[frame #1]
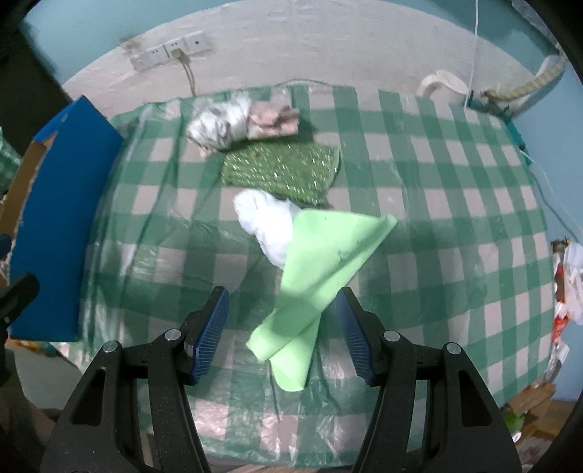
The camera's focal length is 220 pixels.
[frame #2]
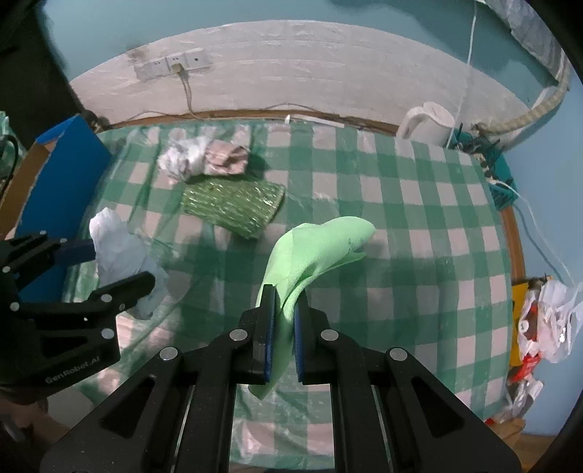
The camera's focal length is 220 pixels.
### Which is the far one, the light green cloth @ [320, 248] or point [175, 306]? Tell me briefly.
Point [175, 306], it's more distant.

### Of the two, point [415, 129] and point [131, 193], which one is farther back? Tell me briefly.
Point [415, 129] is the more distant one.

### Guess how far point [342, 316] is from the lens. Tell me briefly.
Point [342, 316] sits about 208 millimetres away.

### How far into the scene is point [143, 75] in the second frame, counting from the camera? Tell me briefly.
Close to 611 millimetres.

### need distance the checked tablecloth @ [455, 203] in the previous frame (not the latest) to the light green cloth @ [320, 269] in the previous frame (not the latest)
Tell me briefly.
Estimated: 180 millimetres.

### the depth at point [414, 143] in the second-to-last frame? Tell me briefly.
About 216 millimetres from the camera.

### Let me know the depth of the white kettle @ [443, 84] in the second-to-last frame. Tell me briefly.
Estimated at 408 millimetres.

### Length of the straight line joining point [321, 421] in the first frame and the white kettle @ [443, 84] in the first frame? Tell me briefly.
Looks like 778 millimetres.

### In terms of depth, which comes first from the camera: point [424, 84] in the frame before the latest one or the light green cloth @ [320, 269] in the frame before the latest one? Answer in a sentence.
The light green cloth @ [320, 269] in the frame before the latest one is closer to the camera.

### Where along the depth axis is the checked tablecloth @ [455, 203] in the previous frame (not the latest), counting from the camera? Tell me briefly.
194 millimetres from the camera.

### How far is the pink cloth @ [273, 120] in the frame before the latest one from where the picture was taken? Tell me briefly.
It's about 187 millimetres away.

